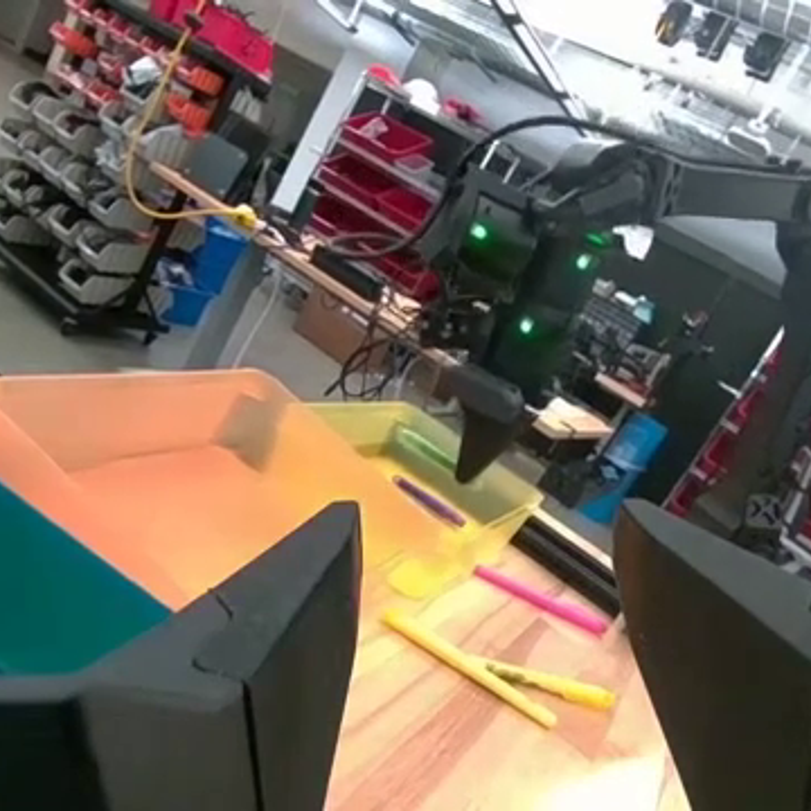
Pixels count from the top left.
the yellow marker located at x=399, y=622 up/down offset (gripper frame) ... down: 253 millimeters
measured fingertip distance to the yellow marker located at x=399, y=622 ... 415 millimeters
